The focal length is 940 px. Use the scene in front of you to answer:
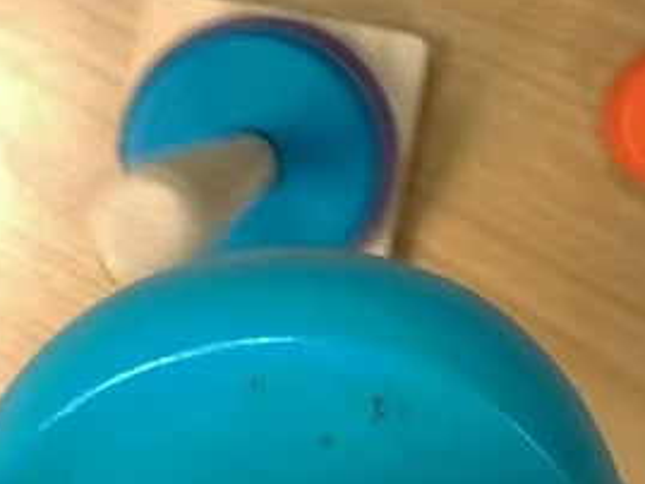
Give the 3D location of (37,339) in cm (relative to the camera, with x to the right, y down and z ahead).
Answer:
(-9.3, 3.2, 30.2)

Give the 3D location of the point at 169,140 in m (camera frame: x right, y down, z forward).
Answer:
(-0.038, -0.025, 0.229)

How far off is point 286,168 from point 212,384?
0.511 feet

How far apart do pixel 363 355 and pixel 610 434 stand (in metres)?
0.250

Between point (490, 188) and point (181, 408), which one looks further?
point (490, 188)

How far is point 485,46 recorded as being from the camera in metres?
0.285

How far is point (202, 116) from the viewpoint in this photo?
0.748 feet

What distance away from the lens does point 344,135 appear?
228 millimetres

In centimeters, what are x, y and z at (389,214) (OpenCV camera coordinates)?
(1.9, -0.8, 27.2)

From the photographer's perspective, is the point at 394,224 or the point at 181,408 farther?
the point at 394,224

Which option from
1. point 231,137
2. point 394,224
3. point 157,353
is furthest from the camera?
point 394,224

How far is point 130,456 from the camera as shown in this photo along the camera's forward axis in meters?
0.078

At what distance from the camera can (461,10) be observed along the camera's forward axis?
0.283 m

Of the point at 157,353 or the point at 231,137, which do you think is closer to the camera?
the point at 157,353

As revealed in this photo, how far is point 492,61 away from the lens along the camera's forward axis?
0.286 meters

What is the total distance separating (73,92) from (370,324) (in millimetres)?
232

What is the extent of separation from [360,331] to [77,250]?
0.234 meters

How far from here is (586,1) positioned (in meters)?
0.283

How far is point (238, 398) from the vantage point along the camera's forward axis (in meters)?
0.077

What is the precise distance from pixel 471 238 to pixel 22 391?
0.737ft

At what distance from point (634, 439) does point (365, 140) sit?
0.147 metres

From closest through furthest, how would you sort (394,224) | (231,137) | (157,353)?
(157,353)
(231,137)
(394,224)

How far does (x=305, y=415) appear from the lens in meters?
0.078
